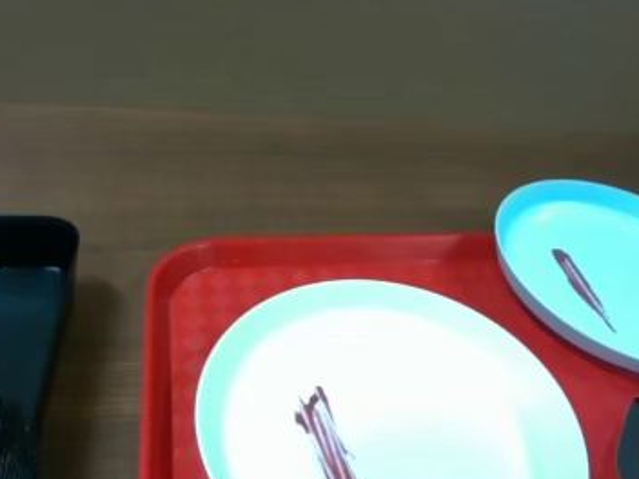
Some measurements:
The point at (485, 381) — depth? Roughly is fine. Tell me briefly. -> 323 mm or so.
Can you tell me which is farther away, the tray at (167, 349) or the point at (436, 58)? Tell me briefly. -> That would be the point at (436, 58).
How far back from the point at (412, 329) is the point at (629, 198) along the optical axis? Roughly is fine. Tell me briefly. -> Around 115 mm, I think.
Who is nearer to the camera, the point at (454, 127) or the point at (416, 276)? Tell me briefly. -> The point at (416, 276) is nearer the lens.
how far away is the point at (412, 329) from the point at (42, 102)
Roughly is fine. Tell me briefly. -> Looks like 425 mm.
Let me know the depth of the point at (42, 102). Roughly is fine. Tell me briefly. -> Looks like 561 mm.
Give me the direct distance from the point at (436, 58) to the tray at (167, 349). Roughly is fine. Tell me briefly. -> About 425 mm.
